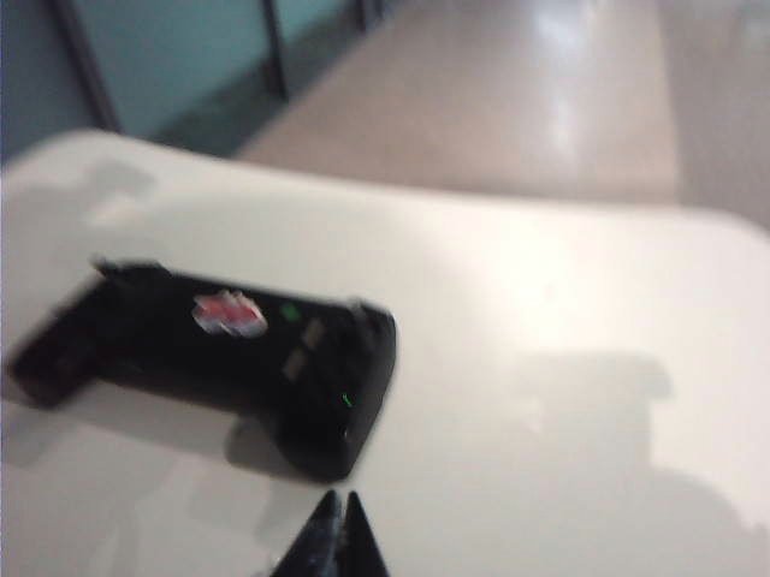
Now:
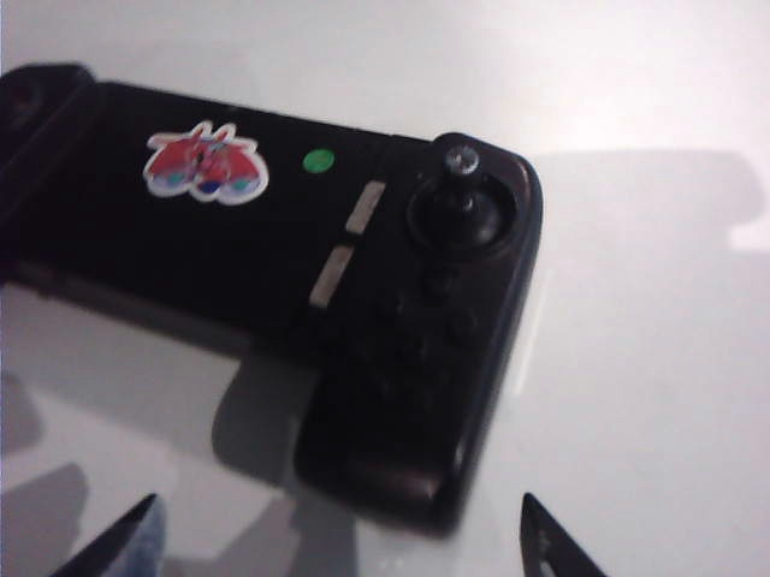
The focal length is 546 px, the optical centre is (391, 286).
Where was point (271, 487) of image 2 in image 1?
[256, 474]
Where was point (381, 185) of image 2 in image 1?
[319, 321]
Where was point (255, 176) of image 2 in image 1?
[255, 317]
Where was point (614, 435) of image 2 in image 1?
[428, 440]
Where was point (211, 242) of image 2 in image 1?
[230, 348]
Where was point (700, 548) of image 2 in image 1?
[463, 485]
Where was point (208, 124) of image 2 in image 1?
[227, 290]
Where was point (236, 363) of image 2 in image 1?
[236, 415]
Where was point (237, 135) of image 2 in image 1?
[244, 296]
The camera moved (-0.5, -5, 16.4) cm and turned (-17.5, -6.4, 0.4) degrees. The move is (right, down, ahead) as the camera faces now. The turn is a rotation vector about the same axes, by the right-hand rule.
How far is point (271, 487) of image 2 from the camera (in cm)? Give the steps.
Match in image 1: (256, 474)
Lens distortion: small
Corrected for the turn = (256, 474) rotated by (17.5, 6.4, -0.4) degrees = (326, 299)
Shift in y = 299 - 487 = -188 px
Pixels from centre = 299 - 286 = 13 px
Depth = (focal length × move down - pixels from centre × move ahead) / shift = (546 × (-5) - 13 × 16.4) / (-188) = (-2730 - 213.2) / (-188) = -2943.2 / (-188) = 15.7 cm
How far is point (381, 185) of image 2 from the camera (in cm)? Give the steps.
Match in image 1: (319, 321)
Lens distortion: small
Corrected for the turn = (319, 321) rotated by (17.5, 6.4, -0.4) degrees = (379, 152)
Shift in y = 152 - 185 = -33 px
Pixels from centre = 152 - 286 = -134 px
Depth = (focal length × move down - pixels from centre × move ahead) / shift = (546 × (-5) - (-134) × 16.4) / (-33) = (-2730 - (-2197.6)) / (-33) = -532.4 / (-33) = 16.1 cm
